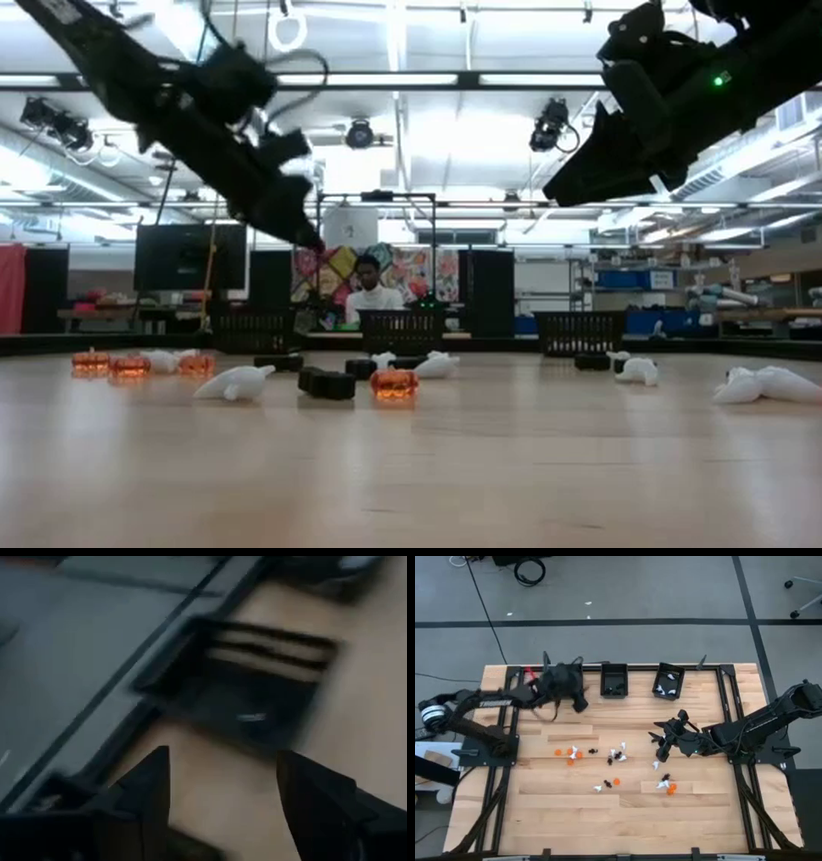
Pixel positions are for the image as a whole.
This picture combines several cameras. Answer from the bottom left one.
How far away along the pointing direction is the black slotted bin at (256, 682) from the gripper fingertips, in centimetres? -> Approximately 18.9 centimetres.
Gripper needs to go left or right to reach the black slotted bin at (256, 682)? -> For the black slotted bin at (256, 682), it's right.
